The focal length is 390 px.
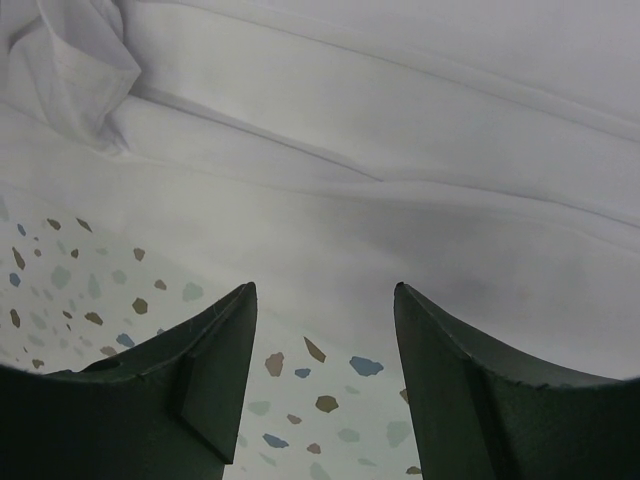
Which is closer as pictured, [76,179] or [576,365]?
[576,365]

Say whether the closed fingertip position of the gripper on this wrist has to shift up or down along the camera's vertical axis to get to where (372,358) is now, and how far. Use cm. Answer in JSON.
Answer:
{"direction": "down", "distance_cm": 4.3}

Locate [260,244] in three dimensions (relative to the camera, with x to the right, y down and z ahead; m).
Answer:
(-0.037, -0.001, 0.215)

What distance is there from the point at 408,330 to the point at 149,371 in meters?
0.081

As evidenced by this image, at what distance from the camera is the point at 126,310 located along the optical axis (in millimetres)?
282

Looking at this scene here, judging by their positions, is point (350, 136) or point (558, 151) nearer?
point (558, 151)

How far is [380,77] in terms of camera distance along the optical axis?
163 millimetres

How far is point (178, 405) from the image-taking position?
0.239 ft

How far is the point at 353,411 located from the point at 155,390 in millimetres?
189

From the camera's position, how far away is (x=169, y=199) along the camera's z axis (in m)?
0.229

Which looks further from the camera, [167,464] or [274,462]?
[274,462]

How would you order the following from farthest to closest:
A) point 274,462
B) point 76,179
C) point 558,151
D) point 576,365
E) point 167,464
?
point 274,462, point 76,179, point 576,365, point 558,151, point 167,464

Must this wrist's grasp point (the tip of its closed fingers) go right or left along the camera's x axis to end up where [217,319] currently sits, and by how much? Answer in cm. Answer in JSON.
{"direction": "left", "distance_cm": 2.8}

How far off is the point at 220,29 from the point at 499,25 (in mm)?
121

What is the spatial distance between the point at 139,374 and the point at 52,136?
0.251 m

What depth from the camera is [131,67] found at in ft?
0.632

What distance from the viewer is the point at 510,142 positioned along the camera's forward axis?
153 mm

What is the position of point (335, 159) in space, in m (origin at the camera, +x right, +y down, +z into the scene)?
(0.003, -0.040, 0.183)

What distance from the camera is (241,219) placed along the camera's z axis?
0.214m

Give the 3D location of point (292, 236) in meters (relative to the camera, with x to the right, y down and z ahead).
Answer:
(-0.019, -0.005, 0.206)

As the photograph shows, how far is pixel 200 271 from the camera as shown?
0.239 m

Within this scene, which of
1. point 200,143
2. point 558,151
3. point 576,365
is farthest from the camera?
point 200,143

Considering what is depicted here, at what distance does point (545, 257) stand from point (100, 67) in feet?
0.726

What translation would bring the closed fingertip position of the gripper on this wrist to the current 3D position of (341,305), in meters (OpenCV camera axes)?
(0.009, 0.013, 0.060)

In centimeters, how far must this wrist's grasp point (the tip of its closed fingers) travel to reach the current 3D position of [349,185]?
5.9

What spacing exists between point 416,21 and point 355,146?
0.054m

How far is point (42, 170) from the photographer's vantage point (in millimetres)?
264
